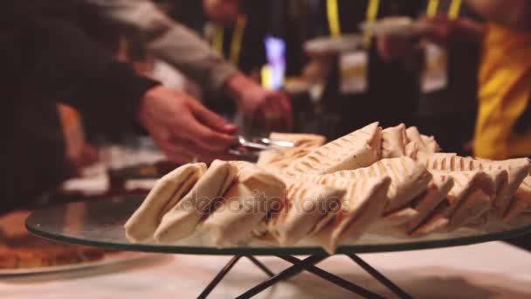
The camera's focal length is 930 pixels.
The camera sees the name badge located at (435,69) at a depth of 2.30 m.
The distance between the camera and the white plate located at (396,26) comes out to 2.37 m.
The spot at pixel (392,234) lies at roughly 1.34 m from the camera.
